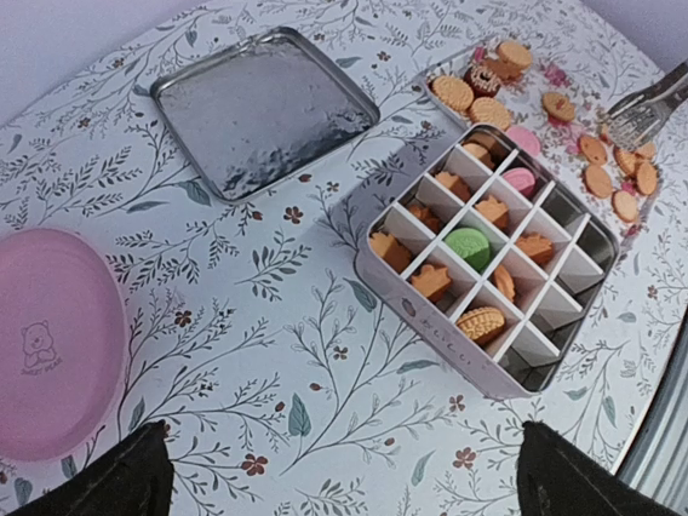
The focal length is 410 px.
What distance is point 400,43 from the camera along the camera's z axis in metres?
0.456

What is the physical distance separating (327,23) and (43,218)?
15.46 inches

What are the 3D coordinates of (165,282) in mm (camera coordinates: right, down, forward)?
(-147, 21, 318)

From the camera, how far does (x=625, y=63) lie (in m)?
0.532

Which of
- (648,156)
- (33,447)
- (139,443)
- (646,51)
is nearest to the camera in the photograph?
(139,443)

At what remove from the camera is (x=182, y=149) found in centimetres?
36.3

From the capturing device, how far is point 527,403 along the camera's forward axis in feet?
1.035

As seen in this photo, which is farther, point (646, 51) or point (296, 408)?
point (646, 51)

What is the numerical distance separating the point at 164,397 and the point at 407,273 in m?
0.207

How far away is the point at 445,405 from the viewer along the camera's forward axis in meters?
0.310

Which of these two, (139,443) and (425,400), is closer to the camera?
(139,443)

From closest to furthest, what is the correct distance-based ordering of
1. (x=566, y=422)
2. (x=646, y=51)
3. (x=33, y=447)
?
1. (x=33, y=447)
2. (x=566, y=422)
3. (x=646, y=51)

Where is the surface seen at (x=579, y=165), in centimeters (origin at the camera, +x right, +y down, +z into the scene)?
(27.3, -10.5, 41.7)

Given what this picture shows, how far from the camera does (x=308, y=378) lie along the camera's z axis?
30.6 centimetres

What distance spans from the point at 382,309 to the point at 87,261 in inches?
9.77

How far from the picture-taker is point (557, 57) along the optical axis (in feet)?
1.632

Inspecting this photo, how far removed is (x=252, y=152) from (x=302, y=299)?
14.7 cm

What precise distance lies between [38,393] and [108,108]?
29.4cm

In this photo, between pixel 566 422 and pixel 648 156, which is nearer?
pixel 566 422

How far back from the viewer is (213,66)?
405 millimetres

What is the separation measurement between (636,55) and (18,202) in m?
0.940

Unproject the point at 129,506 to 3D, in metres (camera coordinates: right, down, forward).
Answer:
(-0.049, 0.058, 0.075)

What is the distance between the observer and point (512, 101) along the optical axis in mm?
440
